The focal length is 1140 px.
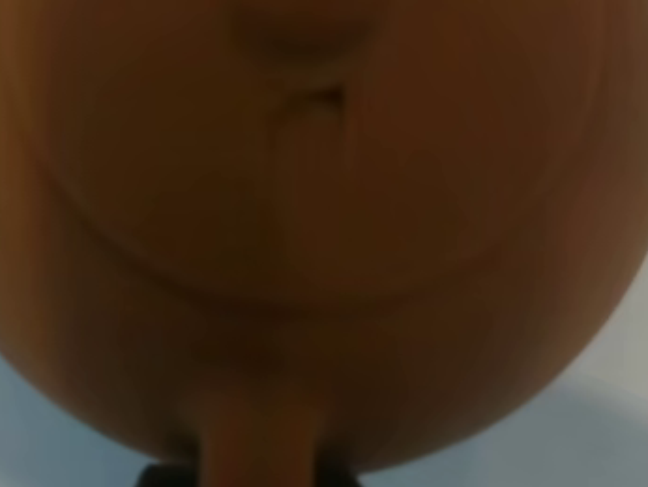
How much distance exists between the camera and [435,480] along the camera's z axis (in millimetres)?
207

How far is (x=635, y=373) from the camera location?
190 mm

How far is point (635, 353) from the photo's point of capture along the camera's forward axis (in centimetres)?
18.9

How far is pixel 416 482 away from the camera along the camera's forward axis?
0.208 m

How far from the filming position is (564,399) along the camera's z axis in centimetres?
19.5

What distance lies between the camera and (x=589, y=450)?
7.69 inches
